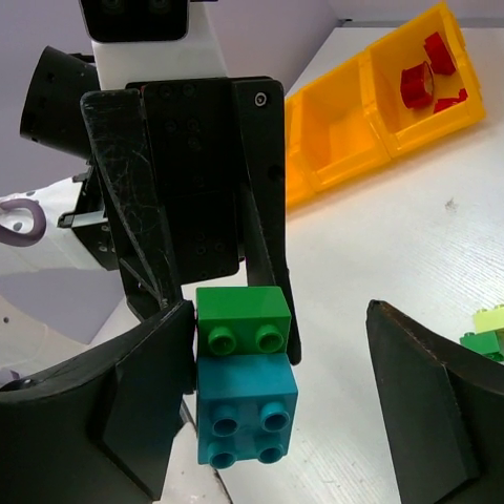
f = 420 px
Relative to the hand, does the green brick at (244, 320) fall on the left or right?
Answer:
left
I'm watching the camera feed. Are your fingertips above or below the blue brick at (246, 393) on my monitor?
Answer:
Above
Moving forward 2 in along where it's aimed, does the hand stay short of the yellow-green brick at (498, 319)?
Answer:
Yep
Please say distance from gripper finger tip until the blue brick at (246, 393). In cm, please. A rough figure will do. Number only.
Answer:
3
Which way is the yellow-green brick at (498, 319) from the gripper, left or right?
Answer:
right
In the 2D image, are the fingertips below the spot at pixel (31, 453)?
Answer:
Nope
